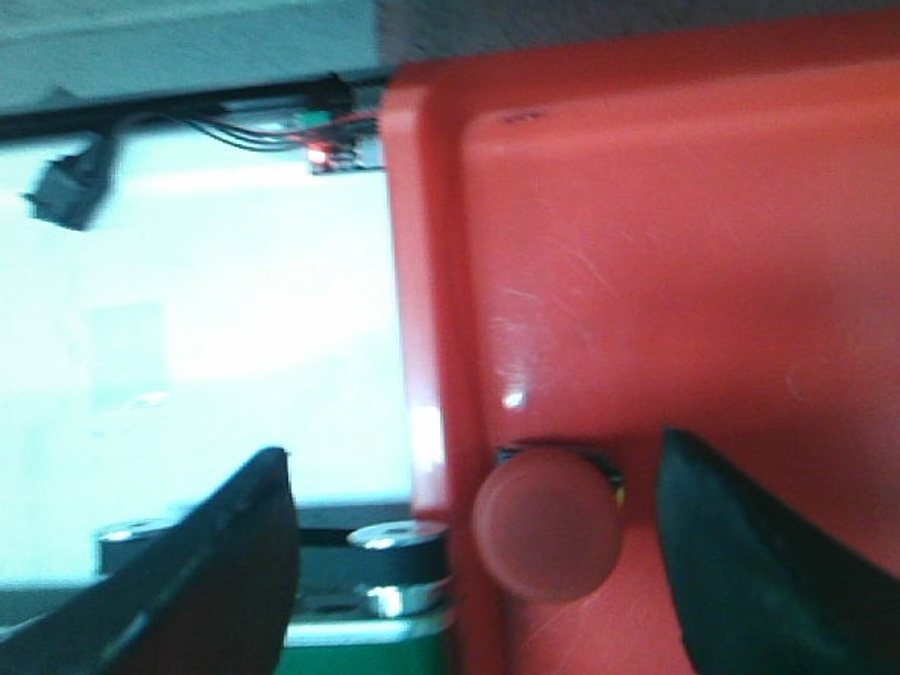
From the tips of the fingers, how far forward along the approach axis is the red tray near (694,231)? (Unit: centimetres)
About 15.8 centimeters.
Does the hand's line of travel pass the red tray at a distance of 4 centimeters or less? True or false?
False.
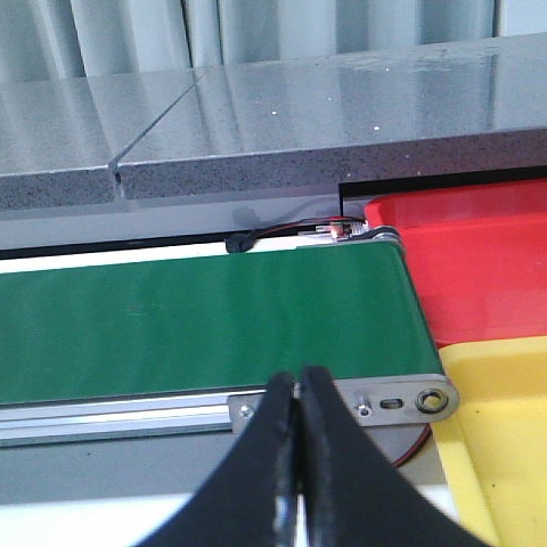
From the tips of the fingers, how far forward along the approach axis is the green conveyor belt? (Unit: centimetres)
About 21.1 centimeters.
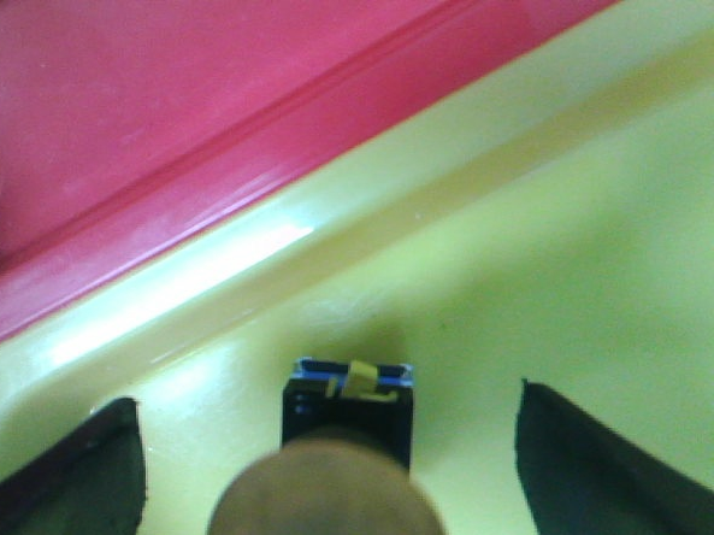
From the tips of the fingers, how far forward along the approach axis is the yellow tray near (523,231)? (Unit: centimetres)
About 5.3 centimeters.
